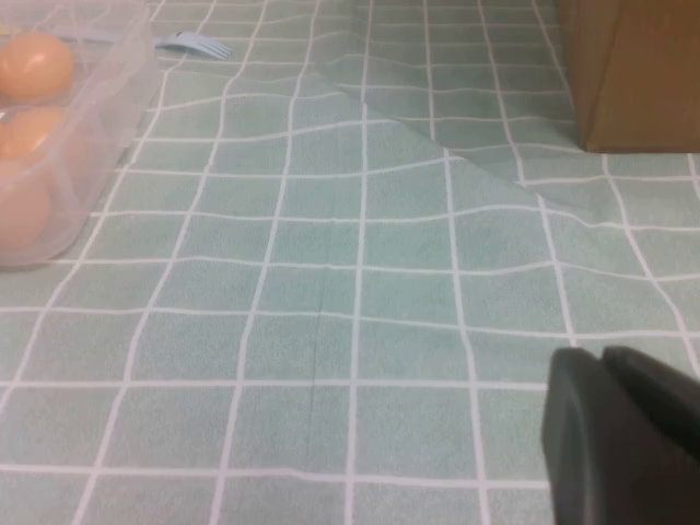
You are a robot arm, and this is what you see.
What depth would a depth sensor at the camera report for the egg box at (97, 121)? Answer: 14 inches.
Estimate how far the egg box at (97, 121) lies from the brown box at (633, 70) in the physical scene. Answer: 11 inches.
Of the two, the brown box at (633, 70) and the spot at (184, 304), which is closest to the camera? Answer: The spot at (184, 304).
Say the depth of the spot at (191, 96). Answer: 18 inches.
